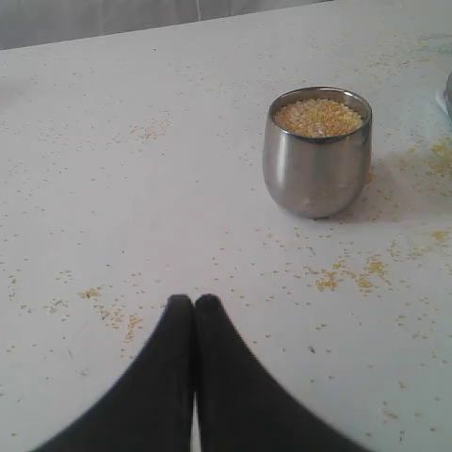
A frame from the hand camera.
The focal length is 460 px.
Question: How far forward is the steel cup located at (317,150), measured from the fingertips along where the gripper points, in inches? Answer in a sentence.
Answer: Moving straight along its axis, the tool tip reaches the level of the steel cup located at (317,150) after 7.2 inches.

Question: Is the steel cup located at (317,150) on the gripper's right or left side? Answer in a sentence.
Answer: To center on the steel cup located at (317,150), the arm must translate right.

